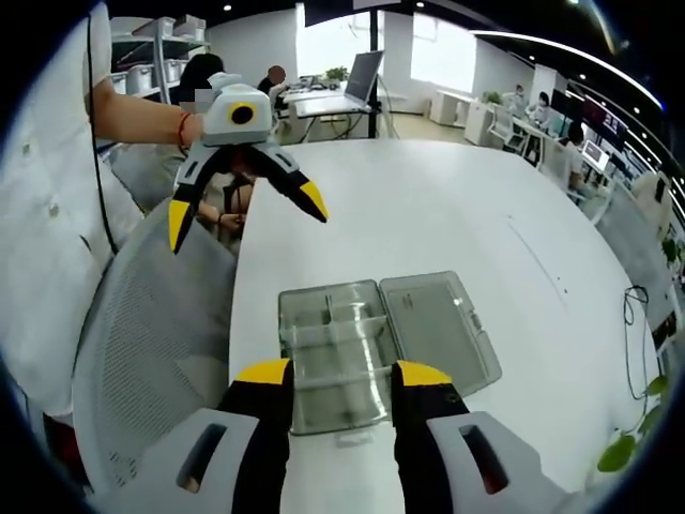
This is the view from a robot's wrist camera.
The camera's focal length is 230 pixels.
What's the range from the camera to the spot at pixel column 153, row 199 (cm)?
67.8 cm.
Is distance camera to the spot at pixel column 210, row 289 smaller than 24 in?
Yes.
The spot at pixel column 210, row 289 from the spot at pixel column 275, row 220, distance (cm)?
18.7 cm.
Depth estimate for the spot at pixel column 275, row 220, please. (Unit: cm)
41.5 cm.
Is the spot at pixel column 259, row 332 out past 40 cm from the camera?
No.
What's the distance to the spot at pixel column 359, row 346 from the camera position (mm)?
255 mm.
